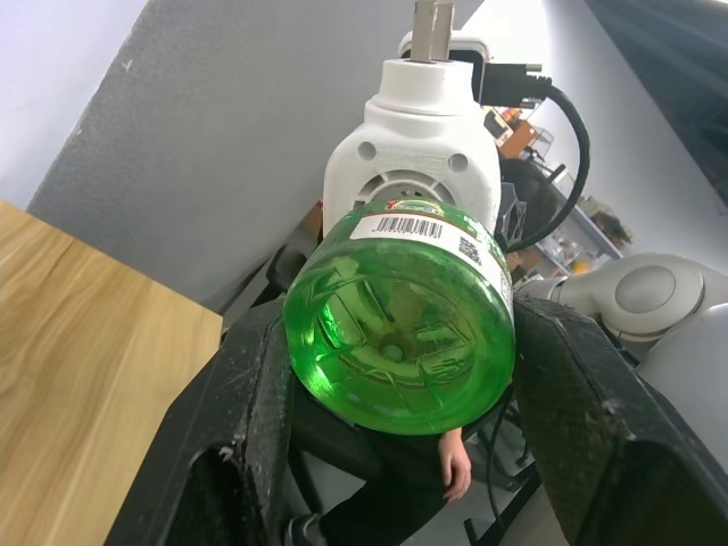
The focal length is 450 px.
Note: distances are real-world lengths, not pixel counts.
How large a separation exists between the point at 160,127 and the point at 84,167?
13.5 cm

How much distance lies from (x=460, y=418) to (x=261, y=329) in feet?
0.144

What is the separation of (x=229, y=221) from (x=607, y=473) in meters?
0.829

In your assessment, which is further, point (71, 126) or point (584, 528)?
point (71, 126)

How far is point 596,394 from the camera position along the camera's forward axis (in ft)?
0.205

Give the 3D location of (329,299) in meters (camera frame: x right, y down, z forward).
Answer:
(-0.006, 0.006, 0.089)

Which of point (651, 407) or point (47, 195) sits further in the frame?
point (47, 195)

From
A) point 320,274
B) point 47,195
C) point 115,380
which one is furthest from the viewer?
point 47,195

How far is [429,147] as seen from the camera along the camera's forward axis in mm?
133

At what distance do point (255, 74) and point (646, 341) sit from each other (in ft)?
2.064

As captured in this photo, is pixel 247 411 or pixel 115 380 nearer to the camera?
pixel 247 411

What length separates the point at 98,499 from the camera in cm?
32.6

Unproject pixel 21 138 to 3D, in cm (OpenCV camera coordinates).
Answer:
(-36.7, -14.2, 49.1)

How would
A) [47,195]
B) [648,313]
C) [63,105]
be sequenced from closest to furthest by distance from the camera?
1. [648,313]
2. [63,105]
3. [47,195]

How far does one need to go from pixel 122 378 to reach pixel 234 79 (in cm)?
46.8

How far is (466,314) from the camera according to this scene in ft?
0.272

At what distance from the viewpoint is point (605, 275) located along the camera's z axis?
0.313 meters

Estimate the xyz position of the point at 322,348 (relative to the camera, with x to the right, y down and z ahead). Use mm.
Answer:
(-8, 17, 94)

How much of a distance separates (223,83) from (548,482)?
724mm

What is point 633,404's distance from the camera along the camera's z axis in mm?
61

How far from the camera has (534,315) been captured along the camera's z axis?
8.2 cm

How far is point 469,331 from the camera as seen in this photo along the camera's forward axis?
0.085 metres

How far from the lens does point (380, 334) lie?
9.1 cm
